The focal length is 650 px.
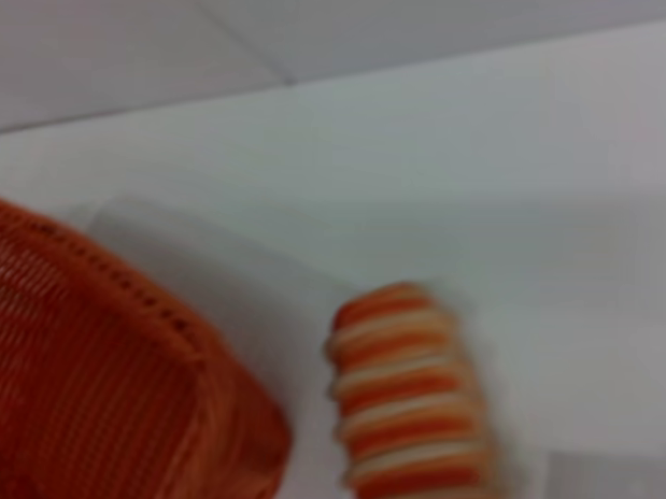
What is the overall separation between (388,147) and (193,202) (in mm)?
145

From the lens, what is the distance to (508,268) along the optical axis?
30.1 cm

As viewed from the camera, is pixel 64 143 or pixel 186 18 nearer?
pixel 186 18

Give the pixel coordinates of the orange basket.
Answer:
[105,386]

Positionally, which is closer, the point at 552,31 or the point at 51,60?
the point at 552,31

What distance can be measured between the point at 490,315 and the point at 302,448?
0.384 feet

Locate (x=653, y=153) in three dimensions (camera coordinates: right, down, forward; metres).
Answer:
(0.137, -0.041, 0.279)

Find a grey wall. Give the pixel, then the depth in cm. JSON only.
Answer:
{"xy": [151, 44], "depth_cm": 38.0}

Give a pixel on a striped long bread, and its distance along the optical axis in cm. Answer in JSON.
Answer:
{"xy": [414, 414], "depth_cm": 26.2}

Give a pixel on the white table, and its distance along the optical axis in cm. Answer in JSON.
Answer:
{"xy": [505, 172], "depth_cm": 31.8}

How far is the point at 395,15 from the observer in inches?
12.36

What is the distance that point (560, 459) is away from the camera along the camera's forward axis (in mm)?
260

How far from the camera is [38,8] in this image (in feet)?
1.188

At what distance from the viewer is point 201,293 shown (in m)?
0.398

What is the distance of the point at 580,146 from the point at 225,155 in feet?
0.745

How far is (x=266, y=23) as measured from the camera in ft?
1.104

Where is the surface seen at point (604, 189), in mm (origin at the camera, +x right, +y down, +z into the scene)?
(118, -26, 285)

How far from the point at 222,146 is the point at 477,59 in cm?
17.9

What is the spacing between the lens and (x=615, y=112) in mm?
294

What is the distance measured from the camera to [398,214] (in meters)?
0.342

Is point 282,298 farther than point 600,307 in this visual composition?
Yes
